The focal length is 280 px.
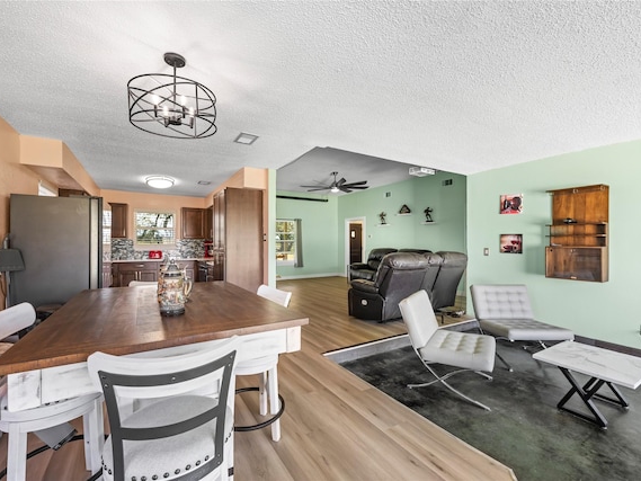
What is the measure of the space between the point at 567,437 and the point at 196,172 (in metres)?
5.45

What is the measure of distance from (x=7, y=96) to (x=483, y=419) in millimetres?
4566

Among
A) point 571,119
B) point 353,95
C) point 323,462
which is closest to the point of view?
point 323,462

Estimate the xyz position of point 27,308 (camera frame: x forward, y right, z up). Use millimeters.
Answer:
(1683, -1813, -417)

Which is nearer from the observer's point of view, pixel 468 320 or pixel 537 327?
pixel 537 327

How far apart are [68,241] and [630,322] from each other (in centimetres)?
633

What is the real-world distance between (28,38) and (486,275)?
565 centimetres

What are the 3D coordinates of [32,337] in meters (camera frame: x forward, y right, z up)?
(1.12, -1.18, -0.40)

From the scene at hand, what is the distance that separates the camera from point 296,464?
1569 millimetres

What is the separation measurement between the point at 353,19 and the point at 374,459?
2.42m

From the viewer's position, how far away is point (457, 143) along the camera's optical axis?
137 inches

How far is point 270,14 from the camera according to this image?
4.73 ft

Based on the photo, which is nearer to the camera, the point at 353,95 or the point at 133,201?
the point at 353,95

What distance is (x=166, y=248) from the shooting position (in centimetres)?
695

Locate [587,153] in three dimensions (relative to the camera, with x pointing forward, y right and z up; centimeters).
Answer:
(363, 331, 108)

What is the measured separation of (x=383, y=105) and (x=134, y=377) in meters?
2.53

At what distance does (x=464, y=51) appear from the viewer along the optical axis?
5.77 ft

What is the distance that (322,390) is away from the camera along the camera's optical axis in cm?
234

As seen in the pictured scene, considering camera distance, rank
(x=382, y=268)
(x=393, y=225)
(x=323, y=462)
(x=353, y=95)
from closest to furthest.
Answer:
(x=323, y=462) < (x=353, y=95) < (x=382, y=268) < (x=393, y=225)

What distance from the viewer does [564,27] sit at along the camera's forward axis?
1595mm

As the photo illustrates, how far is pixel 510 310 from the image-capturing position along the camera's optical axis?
364 centimetres

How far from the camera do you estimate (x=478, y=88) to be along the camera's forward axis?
7.22 ft

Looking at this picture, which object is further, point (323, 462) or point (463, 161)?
point (463, 161)
